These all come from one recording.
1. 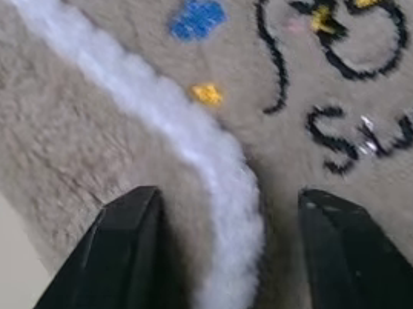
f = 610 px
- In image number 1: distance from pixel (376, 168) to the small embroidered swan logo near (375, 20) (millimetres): 29
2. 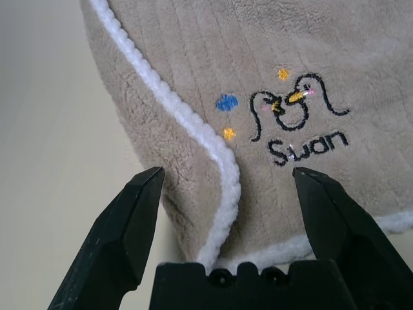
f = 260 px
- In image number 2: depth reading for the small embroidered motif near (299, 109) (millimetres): 137
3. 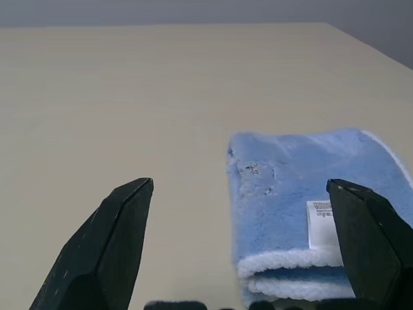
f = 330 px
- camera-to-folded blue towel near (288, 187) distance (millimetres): 198
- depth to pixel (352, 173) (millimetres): 208
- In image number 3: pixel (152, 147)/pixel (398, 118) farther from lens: pixel (398, 118)
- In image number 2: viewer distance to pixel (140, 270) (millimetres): 87
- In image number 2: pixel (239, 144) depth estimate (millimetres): 135
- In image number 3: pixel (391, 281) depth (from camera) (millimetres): 80
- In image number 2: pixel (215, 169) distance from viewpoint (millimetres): 128
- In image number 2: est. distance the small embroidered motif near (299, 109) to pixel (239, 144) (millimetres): 38
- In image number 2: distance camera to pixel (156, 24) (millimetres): 151
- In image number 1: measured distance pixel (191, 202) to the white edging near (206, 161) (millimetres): 8
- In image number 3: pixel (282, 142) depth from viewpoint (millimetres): 250
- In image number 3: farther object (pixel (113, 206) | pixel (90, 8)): pixel (90, 8)
